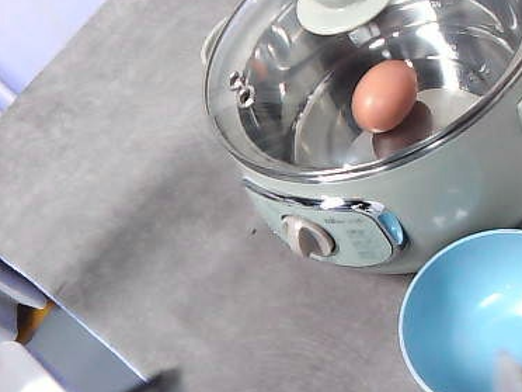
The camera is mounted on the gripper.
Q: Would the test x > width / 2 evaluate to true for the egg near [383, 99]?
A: Yes.
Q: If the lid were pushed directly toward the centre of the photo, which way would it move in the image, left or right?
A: Left.
